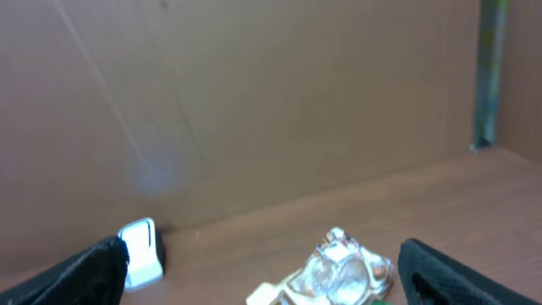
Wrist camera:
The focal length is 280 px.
measured depth of pixel (412, 164) (centimetres) ... 70.6
depth reading for pixel (33, 168) (centimetres) ... 68.2
pixel (233, 269) depth (centimetres) ... 58.3
pixel (22, 241) distance to camera (centimetres) ... 79.4
estimated 3D distance, pixel (351, 166) to pixel (488, 48) (centimetres) ... 38.3
pixel (351, 166) depth from viewpoint (centimetres) ... 70.3
pixel (188, 58) camera range (centimetres) ... 57.0
